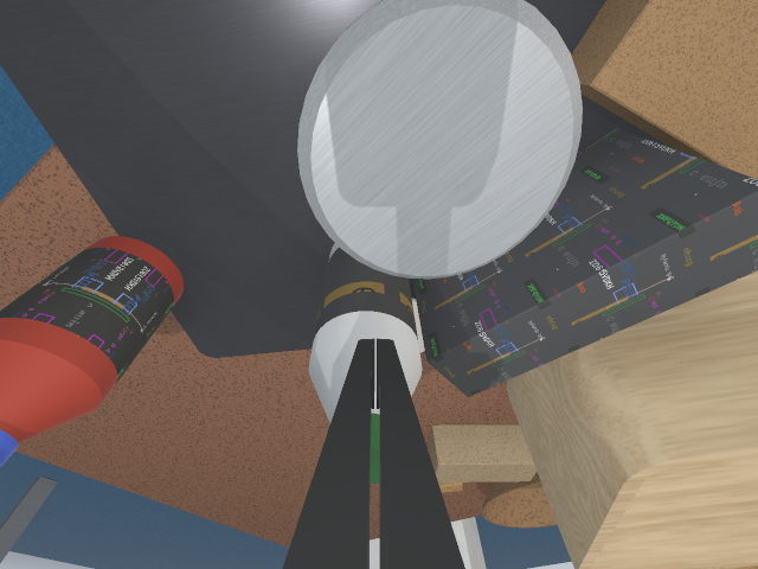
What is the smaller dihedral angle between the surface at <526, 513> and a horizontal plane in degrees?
49

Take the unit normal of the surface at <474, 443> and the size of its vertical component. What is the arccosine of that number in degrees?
90

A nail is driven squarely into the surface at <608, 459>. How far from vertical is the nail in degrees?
90

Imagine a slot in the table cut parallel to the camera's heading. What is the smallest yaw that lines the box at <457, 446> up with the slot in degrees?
87

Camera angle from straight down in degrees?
37

